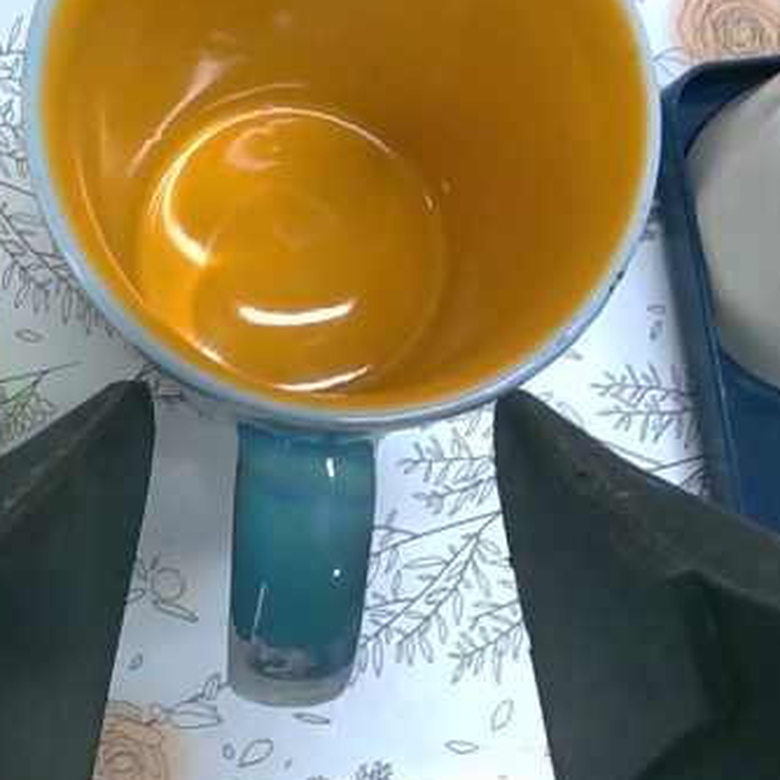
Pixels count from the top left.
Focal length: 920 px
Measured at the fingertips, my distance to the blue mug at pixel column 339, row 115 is 6.1 cm.
